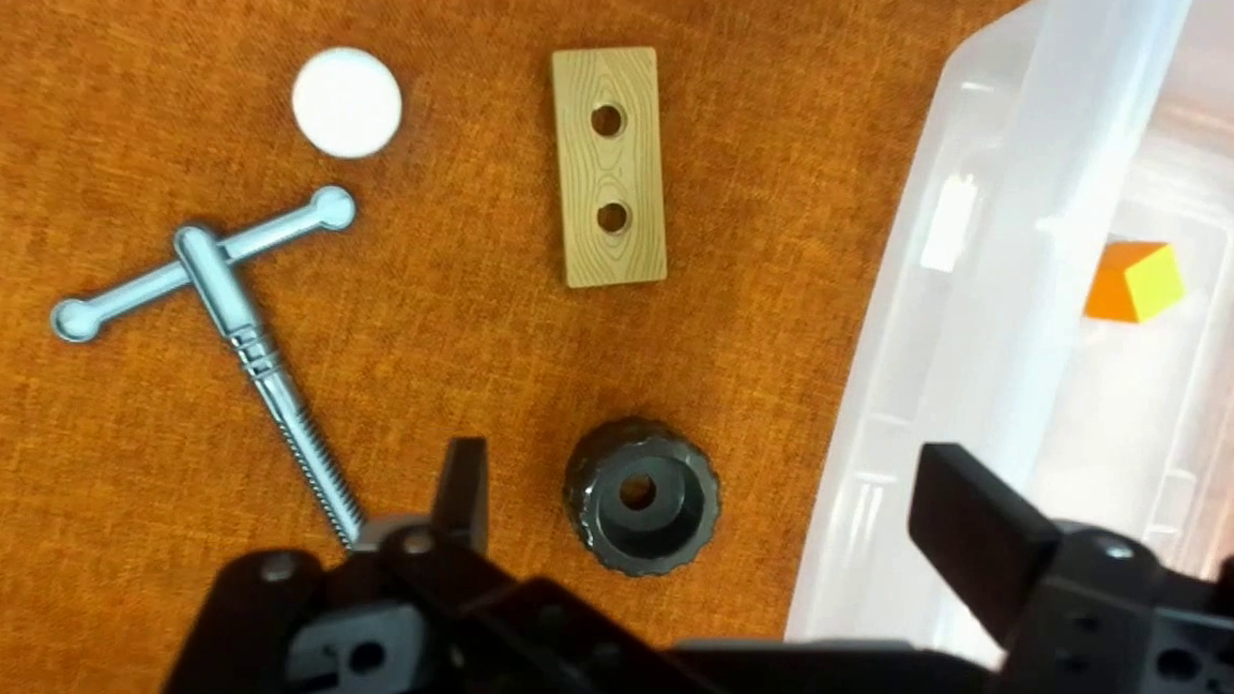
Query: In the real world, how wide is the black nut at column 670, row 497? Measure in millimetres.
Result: about 58 millimetres
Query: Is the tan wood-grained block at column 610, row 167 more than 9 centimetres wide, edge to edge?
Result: no
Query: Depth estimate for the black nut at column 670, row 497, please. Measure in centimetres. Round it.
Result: about 31 centimetres
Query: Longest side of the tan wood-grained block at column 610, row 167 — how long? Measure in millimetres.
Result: about 84 millimetres
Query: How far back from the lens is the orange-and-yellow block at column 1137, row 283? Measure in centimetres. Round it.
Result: about 31 centimetres
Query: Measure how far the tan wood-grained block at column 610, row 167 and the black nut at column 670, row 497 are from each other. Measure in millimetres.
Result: about 130 millimetres
